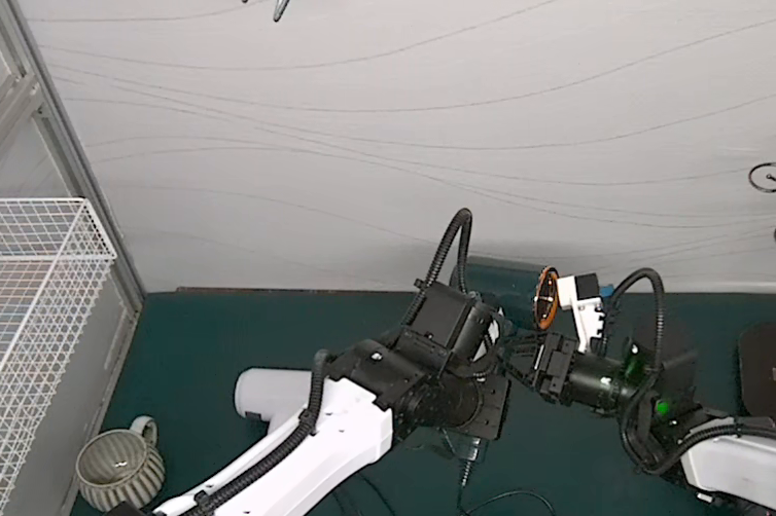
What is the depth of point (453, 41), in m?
0.939
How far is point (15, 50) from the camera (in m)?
0.912
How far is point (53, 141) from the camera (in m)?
1.005
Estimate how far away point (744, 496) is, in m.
0.659
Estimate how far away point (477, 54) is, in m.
0.952
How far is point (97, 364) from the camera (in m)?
1.169
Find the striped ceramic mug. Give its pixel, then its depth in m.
(116, 470), 1.019 m
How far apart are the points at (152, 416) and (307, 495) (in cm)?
58.9
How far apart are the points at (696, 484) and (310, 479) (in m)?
0.378
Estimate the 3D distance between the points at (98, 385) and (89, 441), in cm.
22.6
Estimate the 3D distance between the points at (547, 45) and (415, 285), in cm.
44.9
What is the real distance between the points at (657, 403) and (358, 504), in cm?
44.3
